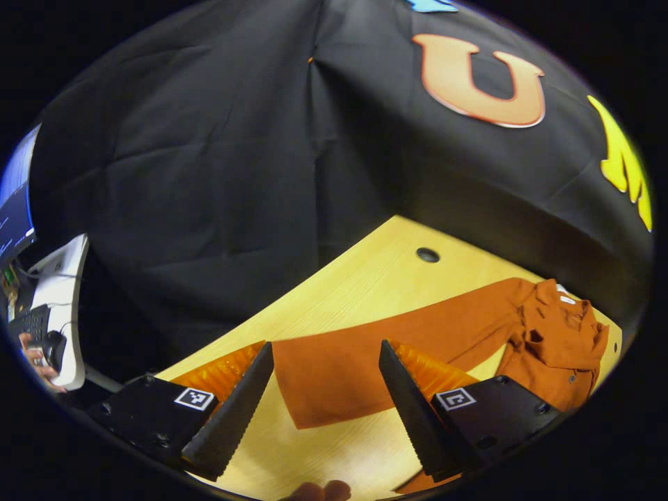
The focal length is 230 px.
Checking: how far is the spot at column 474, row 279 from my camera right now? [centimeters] 35.1 centimeters
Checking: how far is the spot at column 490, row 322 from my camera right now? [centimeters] 25.4 centimeters
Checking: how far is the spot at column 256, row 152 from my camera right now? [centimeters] 45.4 centimeters
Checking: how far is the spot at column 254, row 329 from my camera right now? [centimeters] 22.4 centimeters
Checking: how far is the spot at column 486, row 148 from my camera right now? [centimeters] 32.7 centimeters
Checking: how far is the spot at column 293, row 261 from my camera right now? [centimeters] 66.2 centimeters
